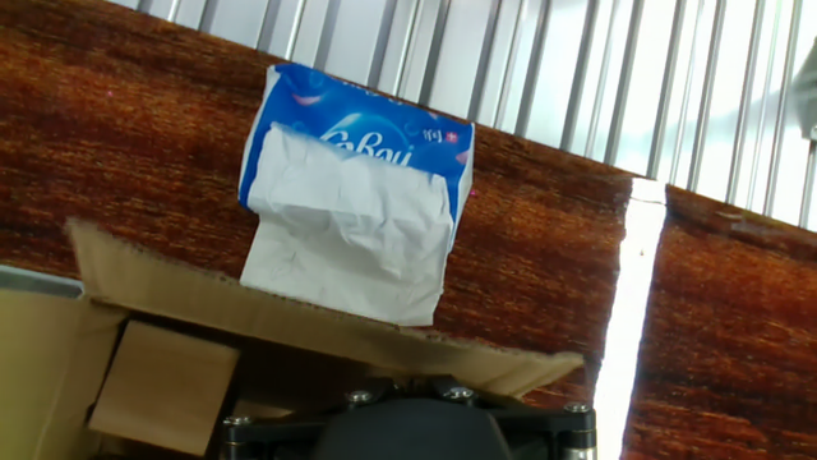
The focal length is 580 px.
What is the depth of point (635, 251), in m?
0.475
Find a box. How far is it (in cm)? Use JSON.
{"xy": [60, 326], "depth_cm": 23.9}
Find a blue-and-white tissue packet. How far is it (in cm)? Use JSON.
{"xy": [359, 165], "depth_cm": 36.8}
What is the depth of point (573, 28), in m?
0.474
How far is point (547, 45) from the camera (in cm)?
46.6
